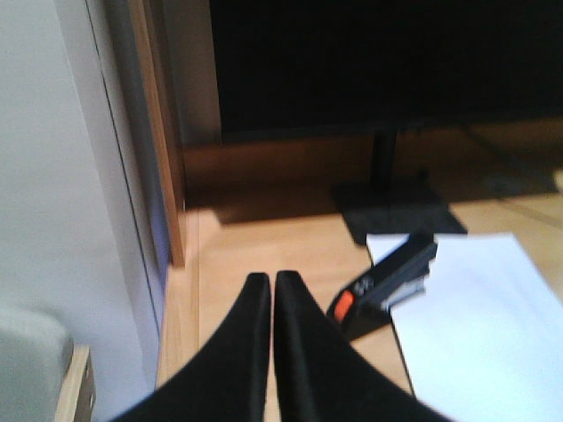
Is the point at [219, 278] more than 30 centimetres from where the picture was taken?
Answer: yes
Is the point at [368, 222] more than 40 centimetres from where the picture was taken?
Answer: yes
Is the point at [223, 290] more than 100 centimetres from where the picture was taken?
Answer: no
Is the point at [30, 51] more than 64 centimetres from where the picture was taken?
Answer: no
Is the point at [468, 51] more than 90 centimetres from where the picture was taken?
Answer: no
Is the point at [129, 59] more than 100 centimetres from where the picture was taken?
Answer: no
